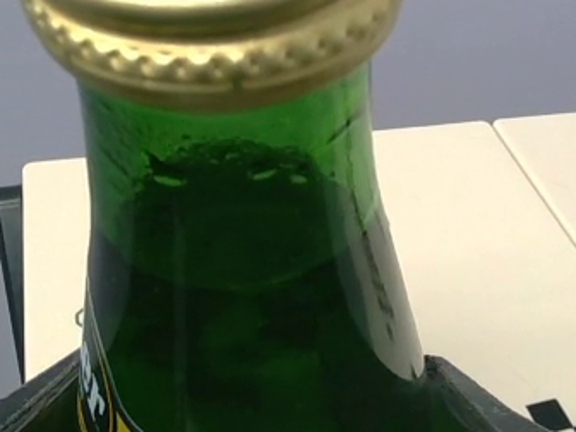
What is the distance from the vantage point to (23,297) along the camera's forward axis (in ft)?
0.880

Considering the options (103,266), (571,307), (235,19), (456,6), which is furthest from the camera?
(456,6)

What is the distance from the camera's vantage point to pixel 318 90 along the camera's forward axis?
7.9 centimetres

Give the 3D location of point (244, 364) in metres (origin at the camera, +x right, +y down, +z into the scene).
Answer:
(-0.006, 0.021, 0.094)

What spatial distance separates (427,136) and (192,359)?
26.6 cm

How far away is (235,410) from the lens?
0.096m

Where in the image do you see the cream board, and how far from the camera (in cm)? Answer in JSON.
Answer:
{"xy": [522, 268], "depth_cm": 28.0}

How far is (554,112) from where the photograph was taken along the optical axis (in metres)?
0.502

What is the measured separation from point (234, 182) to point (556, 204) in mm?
263

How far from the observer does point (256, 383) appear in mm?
96

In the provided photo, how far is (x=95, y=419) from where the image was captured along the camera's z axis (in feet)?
0.352

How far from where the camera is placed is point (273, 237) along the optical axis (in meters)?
0.089

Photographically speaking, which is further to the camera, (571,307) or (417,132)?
(417,132)

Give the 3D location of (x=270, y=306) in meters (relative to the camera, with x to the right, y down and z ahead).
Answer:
(-0.002, 0.013, 0.092)

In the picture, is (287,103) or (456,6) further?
(456,6)

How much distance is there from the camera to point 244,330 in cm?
9.3

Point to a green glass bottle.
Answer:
(247, 283)

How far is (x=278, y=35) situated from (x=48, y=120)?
380 millimetres

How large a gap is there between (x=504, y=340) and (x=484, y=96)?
26.8cm
